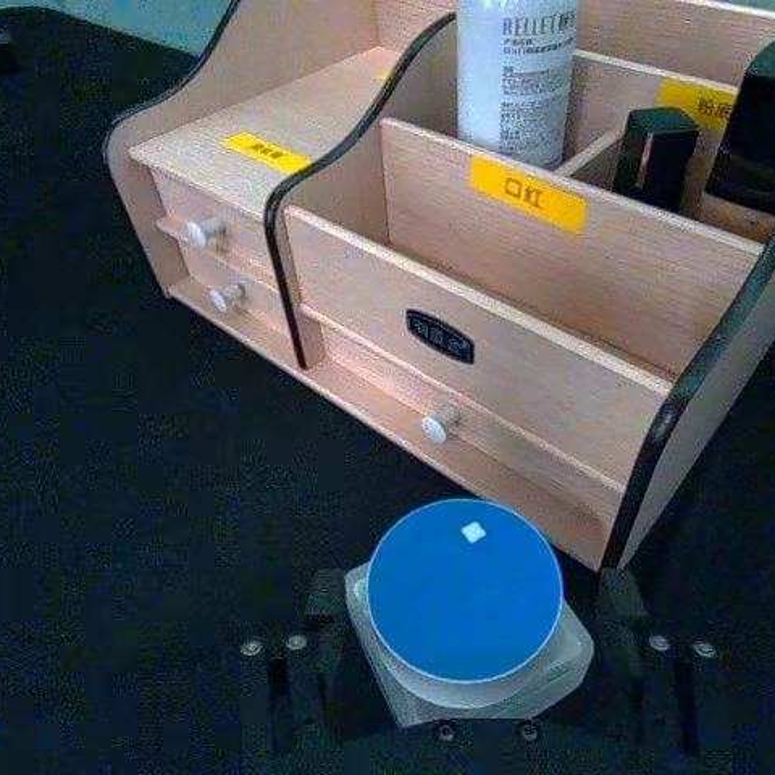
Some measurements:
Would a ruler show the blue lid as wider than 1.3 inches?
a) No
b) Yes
b

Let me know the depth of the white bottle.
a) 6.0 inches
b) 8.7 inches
b

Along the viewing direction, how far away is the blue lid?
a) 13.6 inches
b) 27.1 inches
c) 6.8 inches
c

